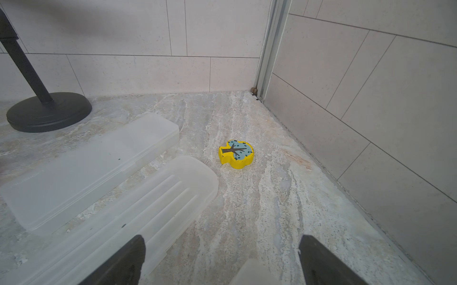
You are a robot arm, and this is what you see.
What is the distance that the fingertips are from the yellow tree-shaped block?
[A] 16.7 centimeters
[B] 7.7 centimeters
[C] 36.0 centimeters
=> [A] 16.7 centimeters
